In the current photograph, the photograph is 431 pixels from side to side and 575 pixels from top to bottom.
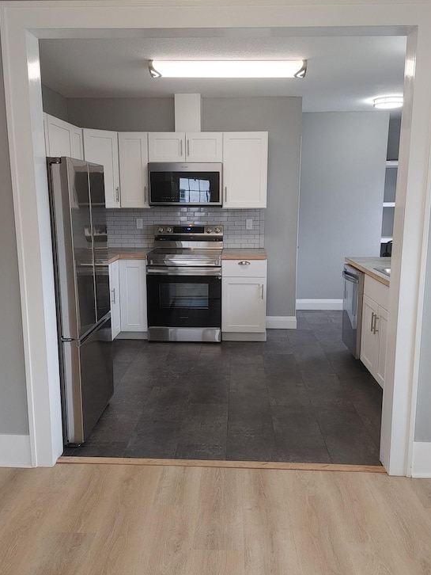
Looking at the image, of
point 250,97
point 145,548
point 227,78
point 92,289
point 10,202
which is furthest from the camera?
point 250,97

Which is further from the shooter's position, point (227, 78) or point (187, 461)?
point (227, 78)

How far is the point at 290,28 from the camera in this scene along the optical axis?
222 cm

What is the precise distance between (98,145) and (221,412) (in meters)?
2.99

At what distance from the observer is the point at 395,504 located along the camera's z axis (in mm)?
2262

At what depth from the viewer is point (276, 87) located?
4519 mm

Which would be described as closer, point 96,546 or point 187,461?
point 96,546

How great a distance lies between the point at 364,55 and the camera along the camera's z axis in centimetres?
347

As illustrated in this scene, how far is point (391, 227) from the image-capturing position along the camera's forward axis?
6.81m

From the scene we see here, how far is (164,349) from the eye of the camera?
4.69m

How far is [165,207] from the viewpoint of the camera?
5226 millimetres

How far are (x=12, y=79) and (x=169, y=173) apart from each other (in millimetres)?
2578

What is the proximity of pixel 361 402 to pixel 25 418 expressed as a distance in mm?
2268

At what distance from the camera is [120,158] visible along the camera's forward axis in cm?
489

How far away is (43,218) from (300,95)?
3.42 metres

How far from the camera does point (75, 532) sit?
209 cm

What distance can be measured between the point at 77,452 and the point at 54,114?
344cm

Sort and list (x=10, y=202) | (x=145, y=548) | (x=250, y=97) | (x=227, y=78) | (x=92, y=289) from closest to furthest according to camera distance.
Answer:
(x=145, y=548)
(x=10, y=202)
(x=92, y=289)
(x=227, y=78)
(x=250, y=97)

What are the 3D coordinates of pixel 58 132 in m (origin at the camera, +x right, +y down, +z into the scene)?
(-1.32, -1.30, 4.03)

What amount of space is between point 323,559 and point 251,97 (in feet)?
14.4

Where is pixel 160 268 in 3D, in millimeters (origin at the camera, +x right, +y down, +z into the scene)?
(-554, -186, 4766)

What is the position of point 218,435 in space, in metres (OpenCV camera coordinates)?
(0.02, 0.92, 2.96)

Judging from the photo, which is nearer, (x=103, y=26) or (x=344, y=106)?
(x=103, y=26)
